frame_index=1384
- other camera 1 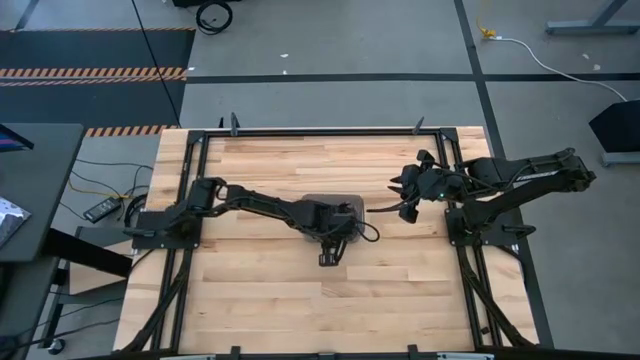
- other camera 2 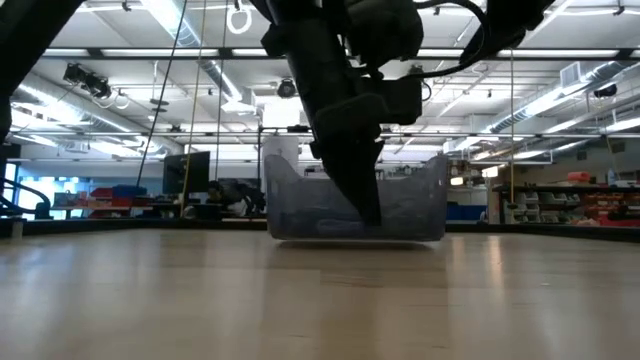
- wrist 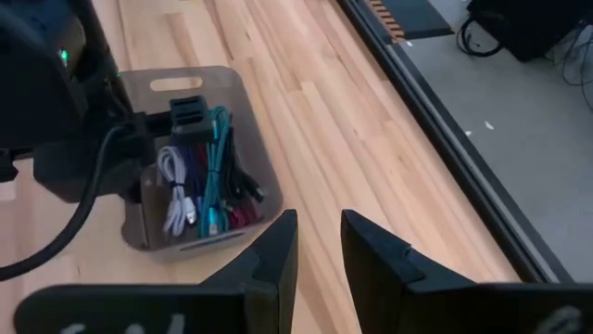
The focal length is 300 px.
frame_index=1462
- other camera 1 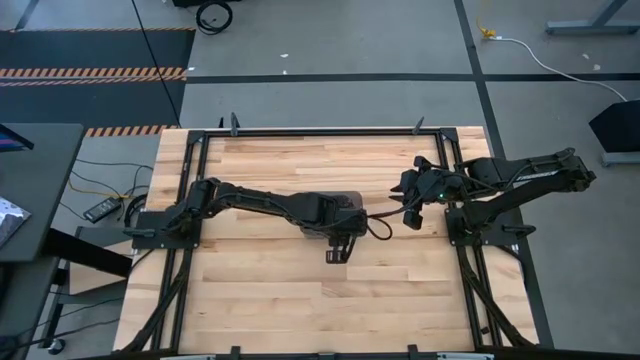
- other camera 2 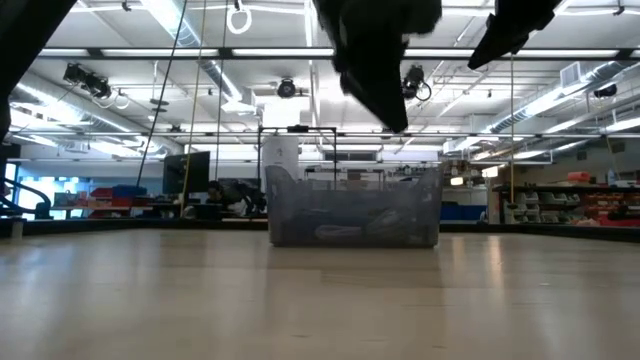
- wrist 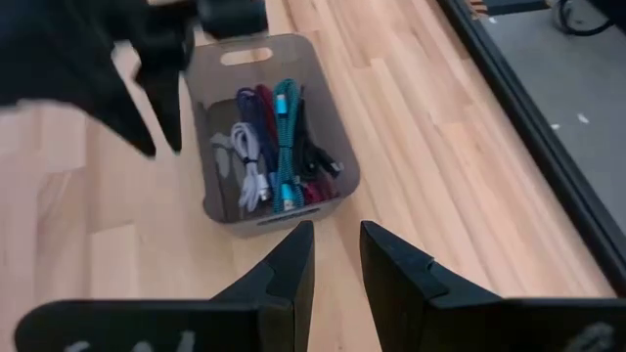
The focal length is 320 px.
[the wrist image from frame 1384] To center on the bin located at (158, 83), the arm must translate left.
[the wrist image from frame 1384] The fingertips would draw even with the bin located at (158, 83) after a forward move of 13 inches.
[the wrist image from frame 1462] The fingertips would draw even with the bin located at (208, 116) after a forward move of 11 inches.
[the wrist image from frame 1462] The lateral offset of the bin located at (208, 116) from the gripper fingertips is 5 inches to the left.
